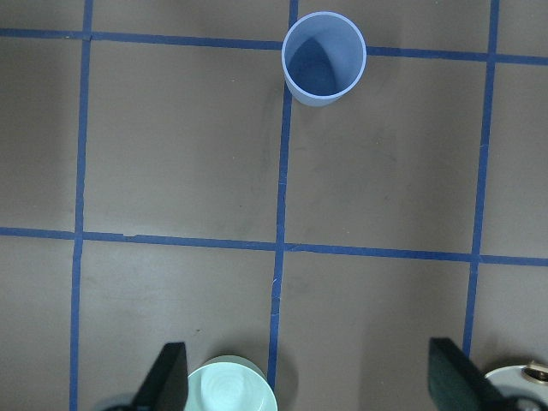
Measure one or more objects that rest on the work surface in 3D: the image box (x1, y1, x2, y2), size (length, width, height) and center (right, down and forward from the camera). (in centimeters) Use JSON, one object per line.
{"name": "light blue cup", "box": [282, 11, 366, 106], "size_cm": [8.3, 7.4, 10.3], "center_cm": [4.9, -14.0, 41.4]}

